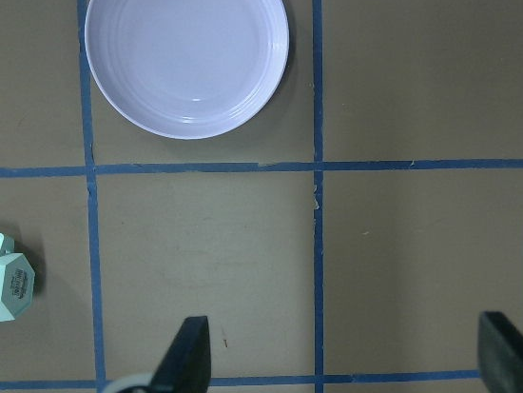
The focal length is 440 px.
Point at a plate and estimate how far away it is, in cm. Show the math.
Location: (186, 35)
Edge pixels: (85, 37), (288, 37)
Size in pixels = 288 − 85 = 203 px
Physical size ≈ 20.5 cm
Depth = focal length × physical size ÷ size in pixels = 440 × 20.5 ÷ 203 = 44.4 cm
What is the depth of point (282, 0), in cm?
46.2
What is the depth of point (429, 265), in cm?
49.0
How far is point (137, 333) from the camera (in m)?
0.490
